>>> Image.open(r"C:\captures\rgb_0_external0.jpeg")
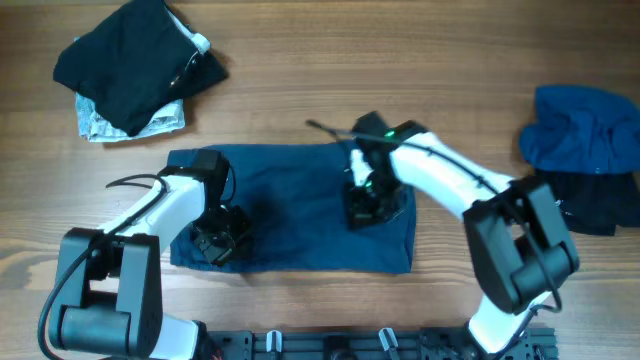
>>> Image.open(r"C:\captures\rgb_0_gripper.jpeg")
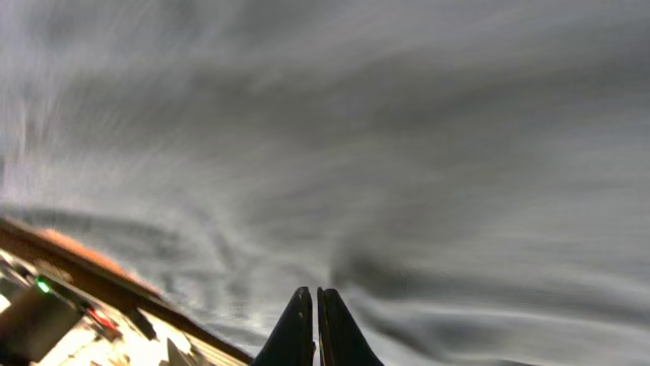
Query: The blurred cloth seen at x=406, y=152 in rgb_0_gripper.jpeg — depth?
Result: Looks like 0.084 m.
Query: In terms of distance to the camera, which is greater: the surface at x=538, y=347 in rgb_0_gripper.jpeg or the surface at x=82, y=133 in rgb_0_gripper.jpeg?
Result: That's the surface at x=82, y=133 in rgb_0_gripper.jpeg.
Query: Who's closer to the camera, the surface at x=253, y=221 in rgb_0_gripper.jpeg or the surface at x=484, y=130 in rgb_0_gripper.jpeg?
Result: The surface at x=484, y=130 in rgb_0_gripper.jpeg, by the look of it.
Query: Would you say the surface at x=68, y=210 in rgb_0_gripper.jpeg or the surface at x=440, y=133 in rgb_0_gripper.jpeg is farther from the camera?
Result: The surface at x=68, y=210 in rgb_0_gripper.jpeg is further away.
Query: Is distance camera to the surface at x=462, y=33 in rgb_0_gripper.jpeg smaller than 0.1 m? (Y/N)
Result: Y
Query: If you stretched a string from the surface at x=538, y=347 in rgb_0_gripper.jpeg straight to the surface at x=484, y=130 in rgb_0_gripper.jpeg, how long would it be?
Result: Roughly 0.085 m in a straight line.
